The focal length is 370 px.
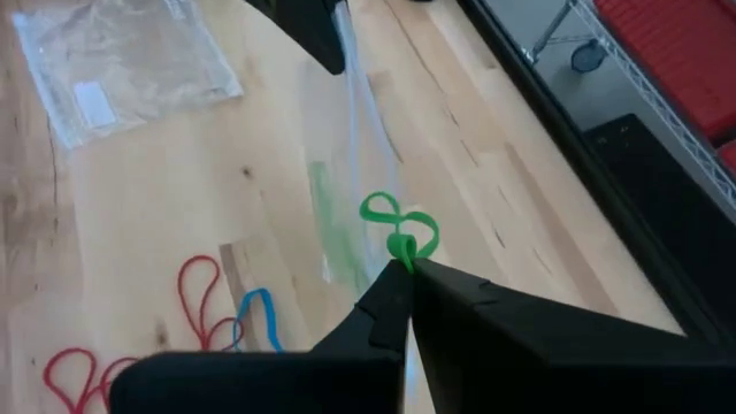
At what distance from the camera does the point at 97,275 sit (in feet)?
0.861

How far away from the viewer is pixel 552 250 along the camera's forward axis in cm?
34.8

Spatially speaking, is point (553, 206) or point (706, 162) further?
point (706, 162)

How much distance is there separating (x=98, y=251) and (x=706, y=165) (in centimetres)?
130.3

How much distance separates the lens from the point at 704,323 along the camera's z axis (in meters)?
0.330

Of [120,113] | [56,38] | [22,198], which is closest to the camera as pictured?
[22,198]

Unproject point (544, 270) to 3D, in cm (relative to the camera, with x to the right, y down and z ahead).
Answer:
(15.8, 5.6, 33.7)

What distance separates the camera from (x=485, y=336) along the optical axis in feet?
0.187

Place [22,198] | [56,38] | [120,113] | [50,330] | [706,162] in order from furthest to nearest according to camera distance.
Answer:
1. [706,162]
2. [56,38]
3. [120,113]
4. [22,198]
5. [50,330]

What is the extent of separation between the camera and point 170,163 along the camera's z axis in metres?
0.310

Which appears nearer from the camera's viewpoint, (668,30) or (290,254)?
(290,254)

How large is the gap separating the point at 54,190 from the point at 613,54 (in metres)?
1.395

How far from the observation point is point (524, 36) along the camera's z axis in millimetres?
1670

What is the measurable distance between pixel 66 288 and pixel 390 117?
0.984 feet

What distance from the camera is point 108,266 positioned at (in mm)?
266

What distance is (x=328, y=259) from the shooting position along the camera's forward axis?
301mm

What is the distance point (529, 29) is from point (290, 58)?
1.683m

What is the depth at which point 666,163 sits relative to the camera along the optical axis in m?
0.654

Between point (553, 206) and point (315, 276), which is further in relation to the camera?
point (553, 206)

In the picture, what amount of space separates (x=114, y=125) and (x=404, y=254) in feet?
1.062

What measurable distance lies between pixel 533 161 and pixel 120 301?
1.273 feet

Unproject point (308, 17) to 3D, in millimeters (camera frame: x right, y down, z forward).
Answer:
(-23, -72, 140)

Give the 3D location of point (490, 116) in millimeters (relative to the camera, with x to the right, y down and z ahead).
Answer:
(131, -101, 408)
